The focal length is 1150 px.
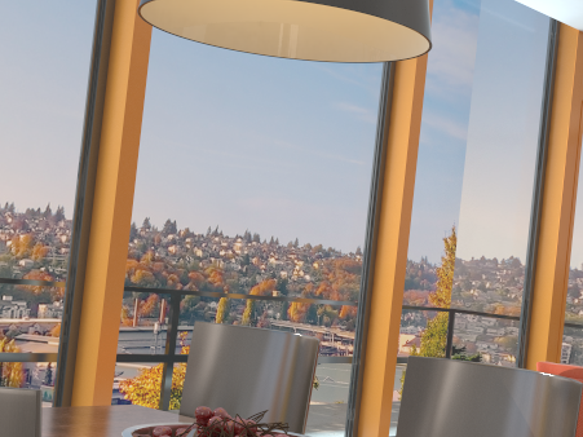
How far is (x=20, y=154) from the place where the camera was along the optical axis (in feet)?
17.7

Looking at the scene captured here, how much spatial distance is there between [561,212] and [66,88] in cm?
440

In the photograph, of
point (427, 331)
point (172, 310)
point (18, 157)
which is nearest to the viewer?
point (18, 157)

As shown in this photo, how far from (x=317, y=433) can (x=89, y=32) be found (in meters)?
2.83

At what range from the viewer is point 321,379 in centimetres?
699

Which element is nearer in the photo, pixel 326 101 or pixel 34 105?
pixel 34 105

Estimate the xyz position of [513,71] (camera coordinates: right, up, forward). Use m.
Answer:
(1.64, 1.08, 8.37)

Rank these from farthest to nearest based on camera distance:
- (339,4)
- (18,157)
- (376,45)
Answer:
(18,157), (376,45), (339,4)

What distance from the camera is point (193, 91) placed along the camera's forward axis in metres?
6.13

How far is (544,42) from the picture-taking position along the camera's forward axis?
866cm

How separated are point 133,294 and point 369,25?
12.1 ft

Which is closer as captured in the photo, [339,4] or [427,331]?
[339,4]

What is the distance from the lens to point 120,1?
567cm

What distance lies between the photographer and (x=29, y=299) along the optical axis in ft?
17.9

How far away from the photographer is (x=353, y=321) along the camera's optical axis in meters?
7.19

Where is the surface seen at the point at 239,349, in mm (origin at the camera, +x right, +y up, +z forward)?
(-145, -371, 3255)

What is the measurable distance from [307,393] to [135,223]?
3047 mm

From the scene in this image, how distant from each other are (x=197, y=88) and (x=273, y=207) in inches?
34.3

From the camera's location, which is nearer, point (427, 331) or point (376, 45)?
point (376, 45)

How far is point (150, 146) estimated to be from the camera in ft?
19.5

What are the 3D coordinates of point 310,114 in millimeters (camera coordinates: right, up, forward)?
(117, 615, 6803)

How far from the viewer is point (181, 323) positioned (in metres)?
6.15

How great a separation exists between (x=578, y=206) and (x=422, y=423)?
659 cm
